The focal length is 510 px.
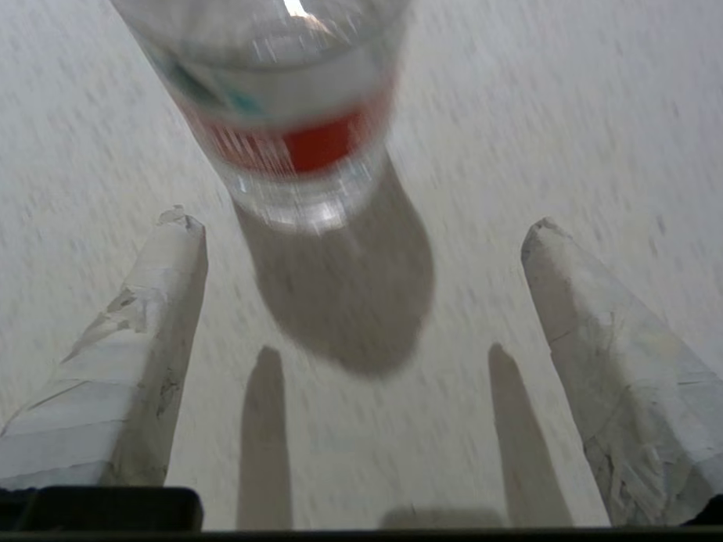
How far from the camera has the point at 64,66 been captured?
19.3cm

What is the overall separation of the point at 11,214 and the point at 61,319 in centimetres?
4.6

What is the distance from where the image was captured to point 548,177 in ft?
0.63

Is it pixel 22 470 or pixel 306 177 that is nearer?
pixel 22 470

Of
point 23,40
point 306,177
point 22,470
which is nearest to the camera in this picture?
point 22,470

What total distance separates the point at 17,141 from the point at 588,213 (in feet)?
0.72

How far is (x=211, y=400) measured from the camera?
176mm

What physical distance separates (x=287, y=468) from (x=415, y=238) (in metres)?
0.09

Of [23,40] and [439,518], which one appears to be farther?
[23,40]

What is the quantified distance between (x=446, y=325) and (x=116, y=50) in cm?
16.9

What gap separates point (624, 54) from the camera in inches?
7.91

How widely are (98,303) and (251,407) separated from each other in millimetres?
70

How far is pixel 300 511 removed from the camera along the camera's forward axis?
172mm

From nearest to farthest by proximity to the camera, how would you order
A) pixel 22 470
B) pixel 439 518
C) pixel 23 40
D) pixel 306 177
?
pixel 22 470
pixel 306 177
pixel 439 518
pixel 23 40

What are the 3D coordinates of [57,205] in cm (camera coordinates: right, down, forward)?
(-11.7, -2.5, 18.5)

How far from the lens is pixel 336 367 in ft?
0.59

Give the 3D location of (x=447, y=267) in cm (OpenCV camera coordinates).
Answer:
(3.1, -0.1, 18.6)

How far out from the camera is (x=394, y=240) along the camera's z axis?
7.36 inches

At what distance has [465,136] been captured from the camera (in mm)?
193

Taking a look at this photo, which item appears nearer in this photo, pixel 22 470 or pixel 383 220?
pixel 22 470

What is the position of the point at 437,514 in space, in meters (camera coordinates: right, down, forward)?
(0.026, 0.083, 0.174)

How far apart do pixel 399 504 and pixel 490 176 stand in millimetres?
122

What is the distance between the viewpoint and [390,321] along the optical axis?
18.3 cm
